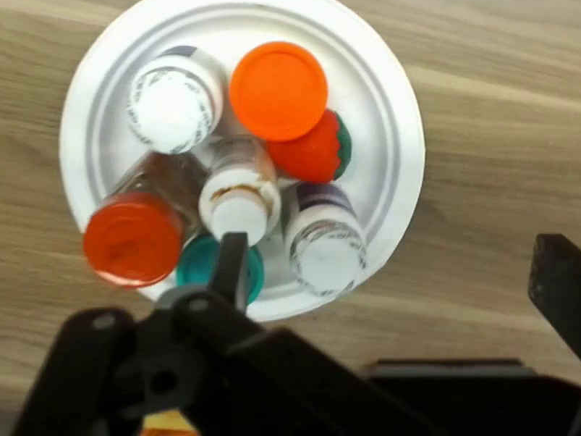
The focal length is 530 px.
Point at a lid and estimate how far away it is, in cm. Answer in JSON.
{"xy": [278, 90], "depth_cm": 27.2}
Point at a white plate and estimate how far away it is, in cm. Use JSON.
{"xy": [223, 13], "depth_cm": 29.6}
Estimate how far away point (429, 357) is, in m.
0.397
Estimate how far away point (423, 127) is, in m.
0.339
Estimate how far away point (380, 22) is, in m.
0.317
